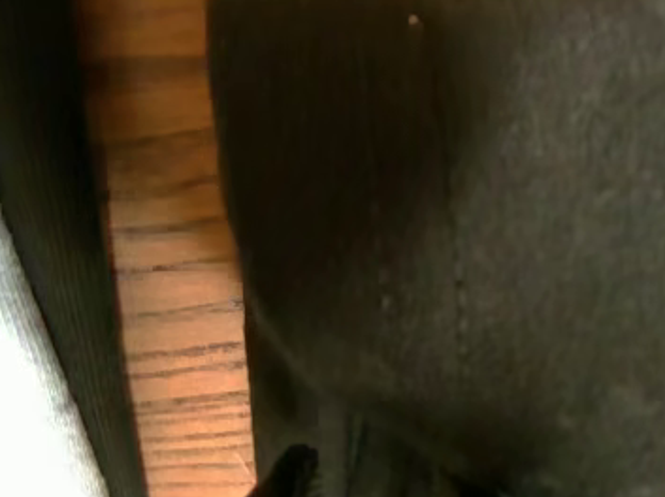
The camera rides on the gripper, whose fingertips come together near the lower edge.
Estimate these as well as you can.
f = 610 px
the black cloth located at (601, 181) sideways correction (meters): right: 0.030
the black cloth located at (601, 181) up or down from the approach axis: up
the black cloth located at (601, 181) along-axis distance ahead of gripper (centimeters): 0.6
